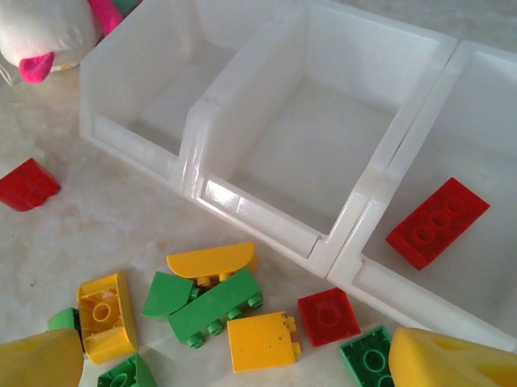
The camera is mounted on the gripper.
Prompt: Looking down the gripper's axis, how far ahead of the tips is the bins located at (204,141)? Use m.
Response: 0.169 m

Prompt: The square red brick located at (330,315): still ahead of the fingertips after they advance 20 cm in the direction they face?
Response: nope

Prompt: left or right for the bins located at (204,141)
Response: left

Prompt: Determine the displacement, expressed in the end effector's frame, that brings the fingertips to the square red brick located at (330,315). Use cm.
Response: right by 6.2 cm, then down by 8.5 cm, then forward by 10.7 cm

